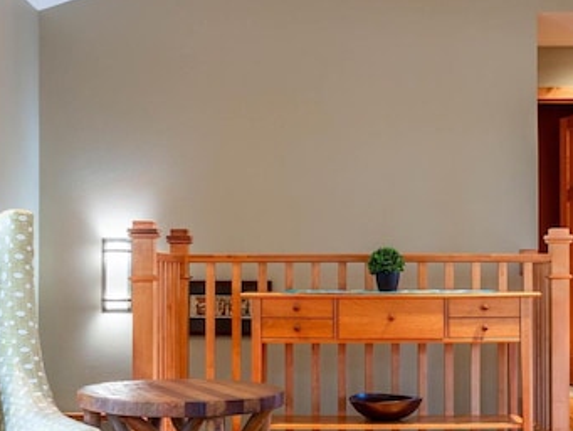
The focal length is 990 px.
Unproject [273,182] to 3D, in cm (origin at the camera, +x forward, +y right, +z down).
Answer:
(603, -8, -20)

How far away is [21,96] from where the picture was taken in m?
5.80

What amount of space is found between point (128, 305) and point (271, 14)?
1.96m

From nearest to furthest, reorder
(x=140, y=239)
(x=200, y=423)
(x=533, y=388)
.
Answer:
(x=200, y=423) < (x=140, y=239) < (x=533, y=388)

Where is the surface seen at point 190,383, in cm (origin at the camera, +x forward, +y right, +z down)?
(260, -25, 44)

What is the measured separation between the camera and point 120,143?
6092mm

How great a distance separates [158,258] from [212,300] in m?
0.50

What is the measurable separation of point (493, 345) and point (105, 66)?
9.52 feet

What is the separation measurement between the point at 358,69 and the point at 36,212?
213cm

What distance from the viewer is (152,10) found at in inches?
241

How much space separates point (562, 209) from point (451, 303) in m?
3.48

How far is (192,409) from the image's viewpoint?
221 centimetres

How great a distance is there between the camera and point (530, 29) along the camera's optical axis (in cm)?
597

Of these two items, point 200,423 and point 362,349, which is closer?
point 200,423

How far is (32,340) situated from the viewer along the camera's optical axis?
2591mm

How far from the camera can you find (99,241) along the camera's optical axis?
19.9 ft

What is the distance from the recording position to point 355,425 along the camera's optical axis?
15.6 feet

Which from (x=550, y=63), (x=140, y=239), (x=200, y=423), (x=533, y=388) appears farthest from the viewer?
(x=550, y=63)

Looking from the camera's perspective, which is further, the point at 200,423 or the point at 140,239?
the point at 140,239

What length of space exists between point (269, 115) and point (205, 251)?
0.91 m

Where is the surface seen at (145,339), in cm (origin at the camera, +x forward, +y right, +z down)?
(421, -59, 52)

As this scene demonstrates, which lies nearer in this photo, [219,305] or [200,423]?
[200,423]

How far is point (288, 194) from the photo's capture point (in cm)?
602
